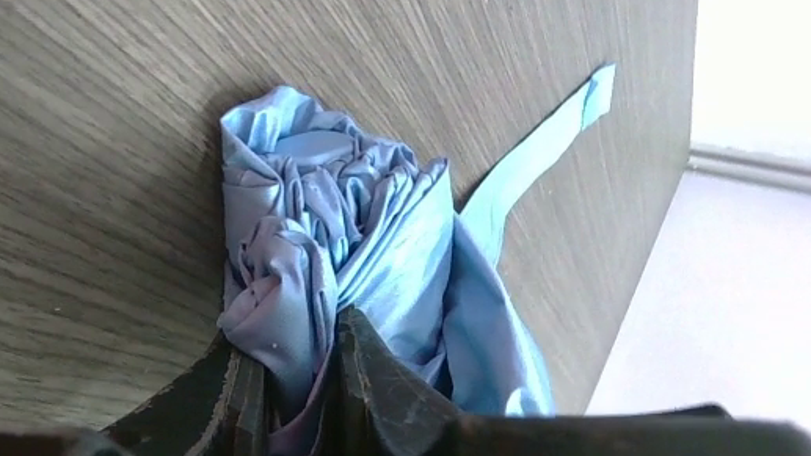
Only counting the approach direction, the fabric at (339, 224) is forward of the fingertip plane by 1 cm.
